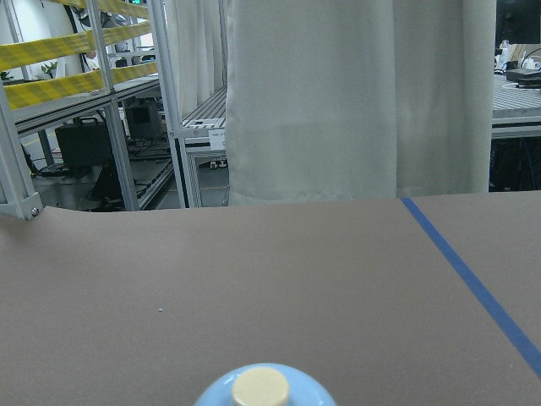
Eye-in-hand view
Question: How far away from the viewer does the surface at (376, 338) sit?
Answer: Approximately 0.222 m.

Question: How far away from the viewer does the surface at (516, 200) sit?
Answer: Approximately 0.377 m.

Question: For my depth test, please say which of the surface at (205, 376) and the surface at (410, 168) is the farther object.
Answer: The surface at (410, 168).

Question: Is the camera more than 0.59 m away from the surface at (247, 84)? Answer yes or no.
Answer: Yes.

